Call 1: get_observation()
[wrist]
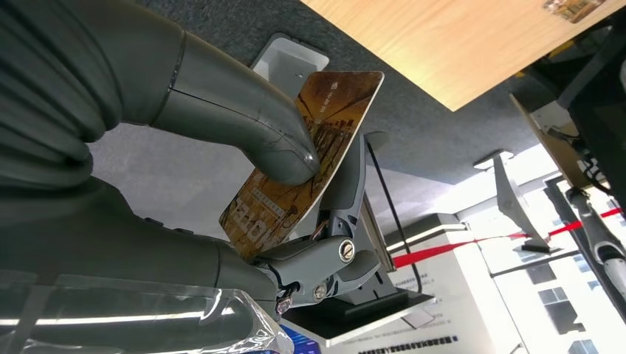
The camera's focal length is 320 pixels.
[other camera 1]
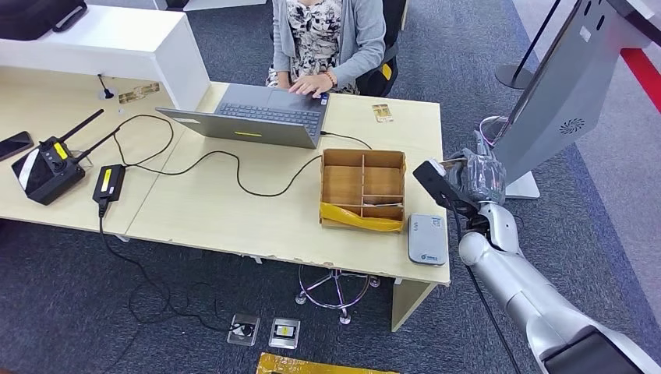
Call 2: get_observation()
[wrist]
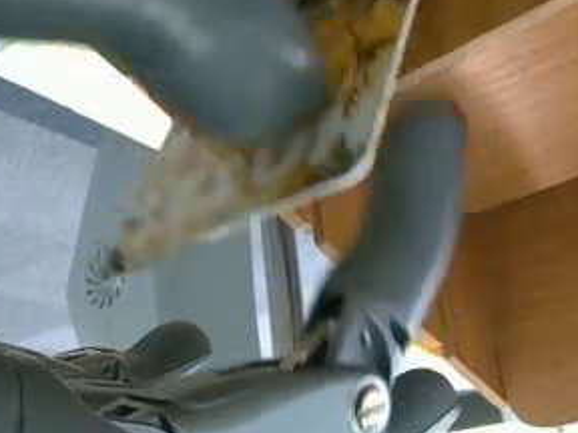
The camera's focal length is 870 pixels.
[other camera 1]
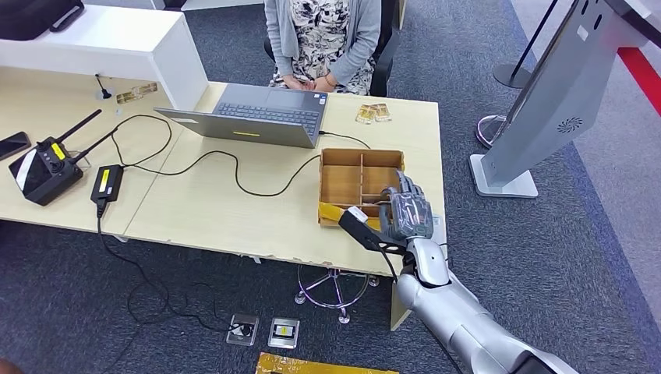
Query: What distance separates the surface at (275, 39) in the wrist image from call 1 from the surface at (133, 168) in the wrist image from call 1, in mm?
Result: Straight line: 1184 millimeters.
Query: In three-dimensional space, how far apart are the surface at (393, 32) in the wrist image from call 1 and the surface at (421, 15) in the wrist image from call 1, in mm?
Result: They're about 32 millimeters apart.
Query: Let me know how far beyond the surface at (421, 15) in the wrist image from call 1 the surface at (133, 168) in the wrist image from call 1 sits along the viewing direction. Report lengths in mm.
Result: About 1517 millimeters.
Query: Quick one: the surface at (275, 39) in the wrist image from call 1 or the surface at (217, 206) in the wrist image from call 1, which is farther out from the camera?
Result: The surface at (217, 206) in the wrist image from call 1 is further away.
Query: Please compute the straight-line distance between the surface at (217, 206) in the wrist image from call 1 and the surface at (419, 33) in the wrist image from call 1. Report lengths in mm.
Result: Just about 2572 millimeters.
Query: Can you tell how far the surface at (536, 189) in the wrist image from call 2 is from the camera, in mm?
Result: Maybe 244 millimeters.
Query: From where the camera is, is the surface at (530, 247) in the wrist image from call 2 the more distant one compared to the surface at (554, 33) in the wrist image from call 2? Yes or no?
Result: yes
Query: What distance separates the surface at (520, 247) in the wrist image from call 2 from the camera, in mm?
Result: 244 millimeters or so.
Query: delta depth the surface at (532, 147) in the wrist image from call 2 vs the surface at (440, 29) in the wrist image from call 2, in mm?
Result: Looks like 78 millimeters.
